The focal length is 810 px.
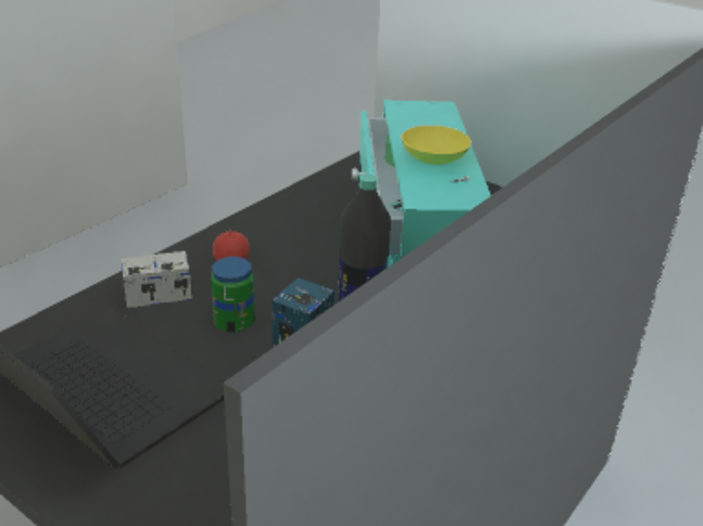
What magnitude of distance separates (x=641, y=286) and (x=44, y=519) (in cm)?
126.1

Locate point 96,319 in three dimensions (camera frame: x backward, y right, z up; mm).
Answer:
(-1496, -469, -104)

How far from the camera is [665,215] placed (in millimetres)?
1684

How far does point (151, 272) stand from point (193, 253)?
204 mm

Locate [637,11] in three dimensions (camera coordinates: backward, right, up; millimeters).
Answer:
(-1654, 595, 523)

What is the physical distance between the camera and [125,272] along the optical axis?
152.1 cm

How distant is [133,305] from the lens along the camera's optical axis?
1.550 m

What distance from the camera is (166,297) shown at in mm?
1562

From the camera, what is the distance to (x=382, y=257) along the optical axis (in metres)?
1.415

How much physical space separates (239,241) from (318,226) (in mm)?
247

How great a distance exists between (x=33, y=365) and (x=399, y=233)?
674 mm

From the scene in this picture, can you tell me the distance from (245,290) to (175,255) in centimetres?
20.5

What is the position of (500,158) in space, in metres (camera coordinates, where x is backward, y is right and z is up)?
(-2.013, 0.374, 0.263)

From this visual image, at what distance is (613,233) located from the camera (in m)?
1.404

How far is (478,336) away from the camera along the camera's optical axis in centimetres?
104.6

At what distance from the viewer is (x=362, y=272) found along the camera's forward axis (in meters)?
1.415

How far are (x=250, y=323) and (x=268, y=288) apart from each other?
13.6 centimetres

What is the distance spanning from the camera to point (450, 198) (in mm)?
1468
